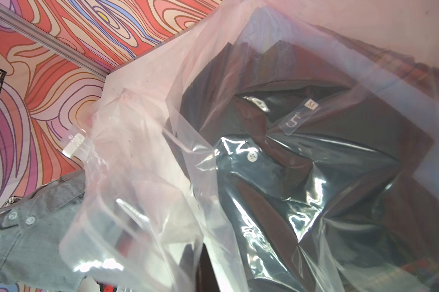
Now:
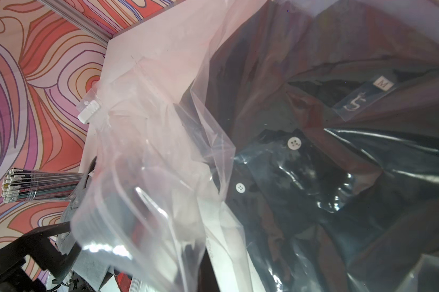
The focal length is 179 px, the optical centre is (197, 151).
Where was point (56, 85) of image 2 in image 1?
[57, 117]
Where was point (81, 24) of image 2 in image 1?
[81, 63]
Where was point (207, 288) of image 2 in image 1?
on the gripper
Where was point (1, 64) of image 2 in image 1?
[8, 102]
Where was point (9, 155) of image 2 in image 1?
[10, 184]
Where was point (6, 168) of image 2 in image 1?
[6, 196]
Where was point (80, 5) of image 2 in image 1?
[81, 48]
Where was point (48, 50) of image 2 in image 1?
[51, 87]
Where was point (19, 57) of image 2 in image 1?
[24, 95]
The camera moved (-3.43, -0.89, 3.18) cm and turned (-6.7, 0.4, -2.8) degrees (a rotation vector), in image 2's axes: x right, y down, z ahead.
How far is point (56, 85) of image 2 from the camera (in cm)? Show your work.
In image 1: (57, 117)
Lens distortion: small
Without the rotation = (57, 117) rotated by (6.7, -0.4, 2.8) degrees = (53, 87)
Shift in x = 53 - 56 = -3 px, too small to triangulate
Depth by eye ≈ 63.2 cm
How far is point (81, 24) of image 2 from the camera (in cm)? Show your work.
In image 1: (81, 63)
Lens distortion: small, but non-square pixels can throw off triangulation
Depth by eye ≈ 64.7 cm
